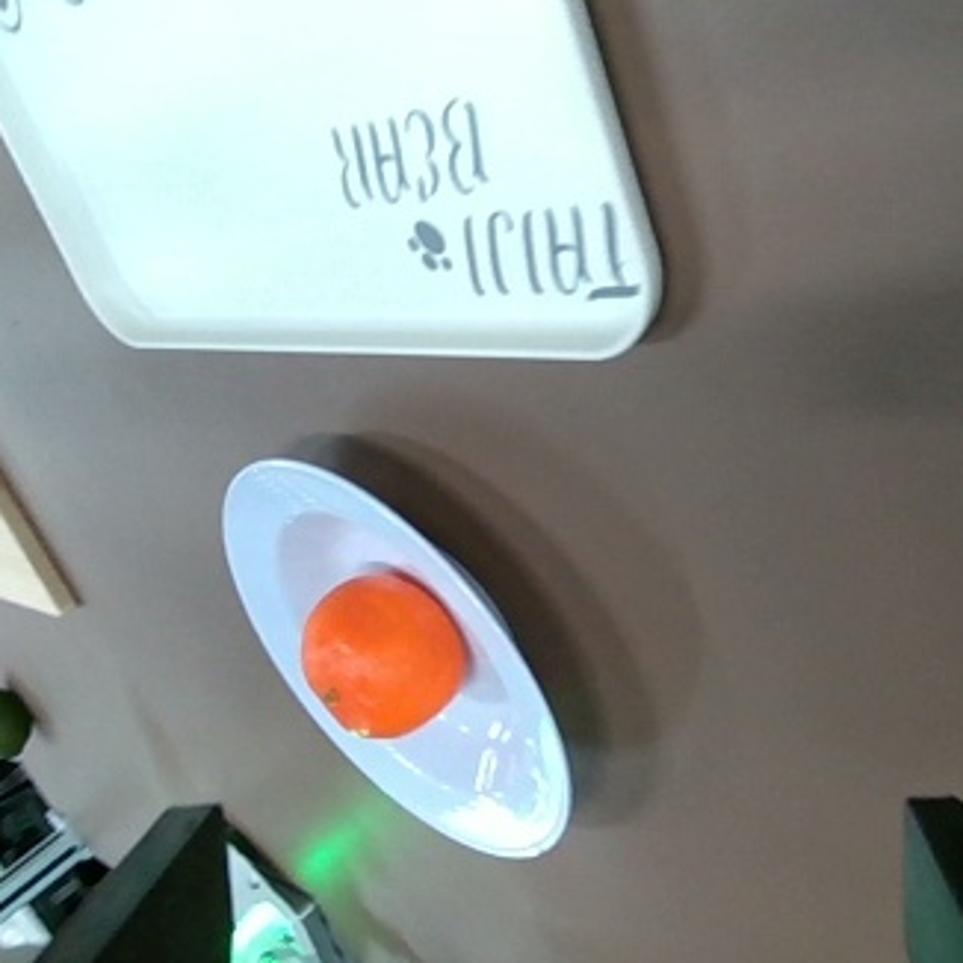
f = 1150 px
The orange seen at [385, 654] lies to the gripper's left.
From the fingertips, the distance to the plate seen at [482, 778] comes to 16.0 inches.
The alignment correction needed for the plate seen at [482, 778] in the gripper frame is 2.5 inches left and 6.5 inches down.
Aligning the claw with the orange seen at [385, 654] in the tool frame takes 3.8 inches left and 3.4 inches down.
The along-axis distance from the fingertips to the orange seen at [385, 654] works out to 12.4 inches.
